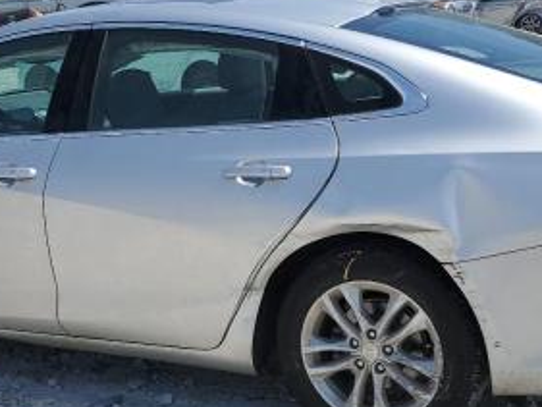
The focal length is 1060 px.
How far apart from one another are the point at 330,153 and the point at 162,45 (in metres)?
0.95

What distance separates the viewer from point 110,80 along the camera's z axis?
4275 mm

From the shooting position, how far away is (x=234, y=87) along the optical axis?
4023 mm

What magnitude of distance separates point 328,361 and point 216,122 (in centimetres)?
99

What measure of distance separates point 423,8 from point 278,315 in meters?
1.56

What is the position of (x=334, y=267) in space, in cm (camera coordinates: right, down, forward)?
(22, 22, 371)

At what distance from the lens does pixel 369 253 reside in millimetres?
3643

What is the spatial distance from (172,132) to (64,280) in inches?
29.8

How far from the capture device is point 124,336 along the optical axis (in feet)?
13.7

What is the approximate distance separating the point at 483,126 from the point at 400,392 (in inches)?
39.4

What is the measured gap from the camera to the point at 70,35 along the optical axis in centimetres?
439

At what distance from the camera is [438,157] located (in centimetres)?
353

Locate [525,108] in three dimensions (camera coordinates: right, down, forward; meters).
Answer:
(0.84, -0.31, 3.53)

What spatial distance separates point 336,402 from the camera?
12.6 feet

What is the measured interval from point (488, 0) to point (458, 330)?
24.6m

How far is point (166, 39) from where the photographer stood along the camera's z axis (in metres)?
4.23

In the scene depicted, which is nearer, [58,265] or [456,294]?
[456,294]

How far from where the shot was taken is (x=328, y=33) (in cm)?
393

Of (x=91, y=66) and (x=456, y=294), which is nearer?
(x=456, y=294)

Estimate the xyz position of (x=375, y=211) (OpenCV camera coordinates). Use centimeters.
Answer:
(35, 3, 356)
